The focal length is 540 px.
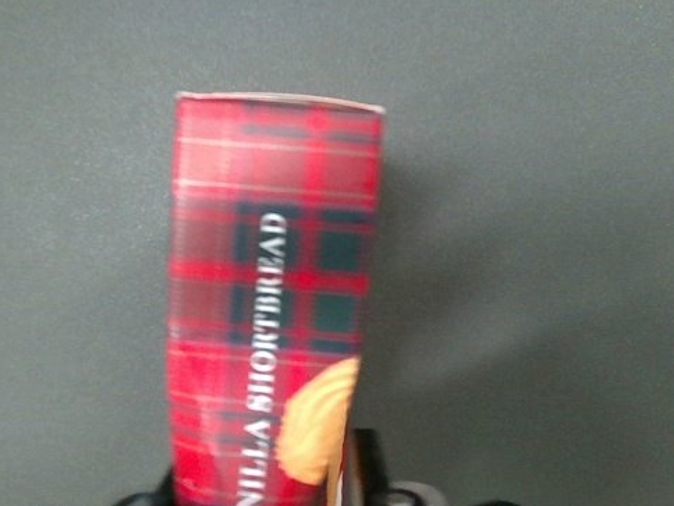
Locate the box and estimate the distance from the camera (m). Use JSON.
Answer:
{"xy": [275, 286], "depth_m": 0.105}

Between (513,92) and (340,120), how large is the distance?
4.81 inches

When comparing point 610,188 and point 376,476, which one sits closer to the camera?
point 376,476

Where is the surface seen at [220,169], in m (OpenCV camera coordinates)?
(-0.022, -0.016, 0.102)

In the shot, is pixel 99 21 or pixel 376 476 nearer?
pixel 376 476

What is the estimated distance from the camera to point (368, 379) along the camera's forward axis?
20.9cm

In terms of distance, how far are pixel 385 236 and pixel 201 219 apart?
11.1cm

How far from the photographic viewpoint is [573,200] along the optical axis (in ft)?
0.669

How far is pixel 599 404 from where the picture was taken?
210mm

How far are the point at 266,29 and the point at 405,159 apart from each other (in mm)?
69

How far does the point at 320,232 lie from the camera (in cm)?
10.4

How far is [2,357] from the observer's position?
0.209m

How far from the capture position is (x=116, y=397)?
8.27 inches

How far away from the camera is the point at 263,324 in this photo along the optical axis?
106 mm

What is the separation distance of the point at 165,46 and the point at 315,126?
0.413 ft

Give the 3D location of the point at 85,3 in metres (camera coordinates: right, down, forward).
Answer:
(-0.092, -0.091, 0.198)

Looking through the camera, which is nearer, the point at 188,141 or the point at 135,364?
the point at 188,141

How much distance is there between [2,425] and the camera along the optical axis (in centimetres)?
21.1
